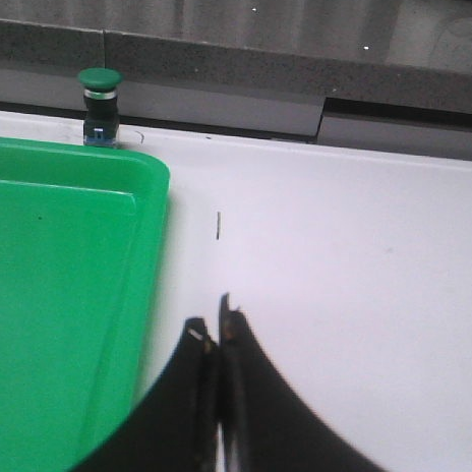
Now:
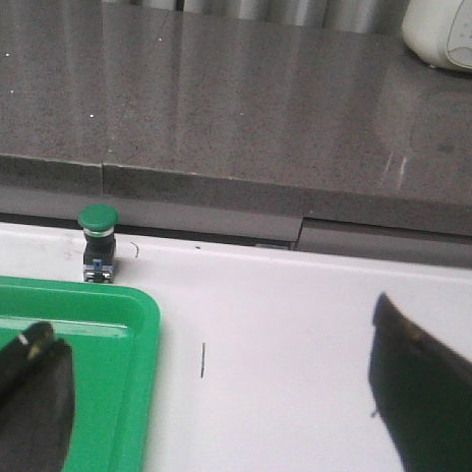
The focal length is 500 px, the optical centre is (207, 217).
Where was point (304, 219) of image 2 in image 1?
[326, 103]
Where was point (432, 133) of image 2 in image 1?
[460, 32]
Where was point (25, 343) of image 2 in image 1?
on the gripper
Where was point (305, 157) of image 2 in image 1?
[326, 39]
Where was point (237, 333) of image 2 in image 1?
[255, 205]
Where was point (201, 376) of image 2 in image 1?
[217, 239]
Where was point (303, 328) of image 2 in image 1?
[328, 203]
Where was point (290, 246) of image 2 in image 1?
[309, 141]
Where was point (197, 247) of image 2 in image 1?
[208, 138]
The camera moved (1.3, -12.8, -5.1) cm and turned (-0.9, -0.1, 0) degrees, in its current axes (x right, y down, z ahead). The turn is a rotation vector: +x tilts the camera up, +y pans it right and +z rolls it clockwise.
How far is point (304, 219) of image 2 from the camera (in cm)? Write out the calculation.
In image 1: (326, 103)
Lens distortion: small
Corrected for the turn = (326, 103) rotated by (0.9, 0.1, 0) degrees = (327, 95)
Disparity in y = 95 - 219 = -124 px
Pixels from centre = 95 - 217 = -122 px
Depth = (focal length * move down - pixels from centre * move ahead) / disparity = (500 * (-12.8) - (-122) * (-5.1)) / (-124) = (-6400 - 622.2) / (-124) = -7022.2 / (-124) = 56.6 cm
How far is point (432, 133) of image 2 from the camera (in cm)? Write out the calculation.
In image 1: (460, 32)
Lens distortion: small
Corrected for the turn = (460, 32) rotated by (0.9, 0.1, 0) degrees = (463, 23)
Disparity in y = 23 - 133 = -110 px
Pixels from centre = 23 - 217 = -194 px
Depth = (focal length * move down - pixels from centre * move ahead) / disparity = (500 * (-12.8) - (-194) * (-5.1)) / (-110) = (-6400 - 989.4) / (-110) = -7389.4 / (-110) = 67.2 cm
